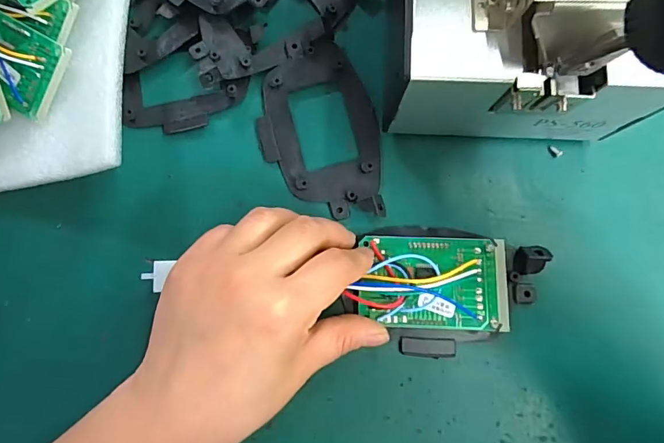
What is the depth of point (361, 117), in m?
0.265
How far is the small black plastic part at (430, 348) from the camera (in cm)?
23.9
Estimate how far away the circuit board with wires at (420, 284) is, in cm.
23.9
